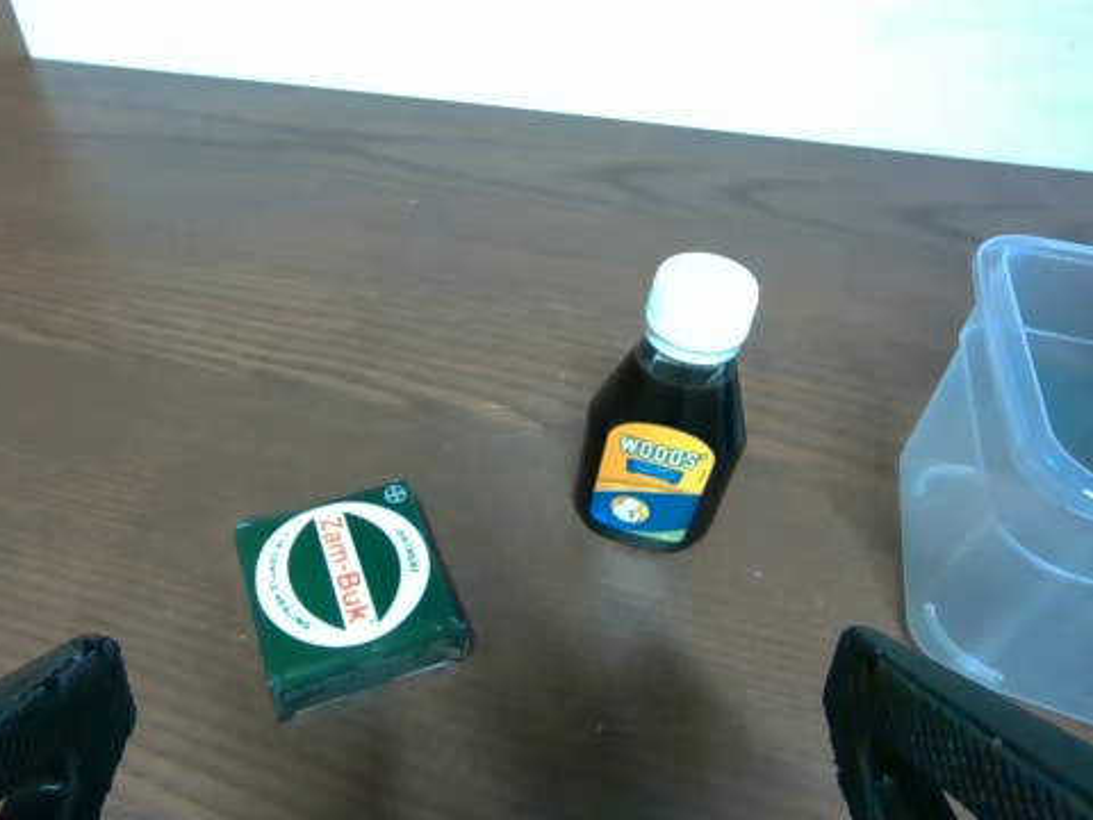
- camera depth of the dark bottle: 24cm
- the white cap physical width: 3cm
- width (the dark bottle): 5cm
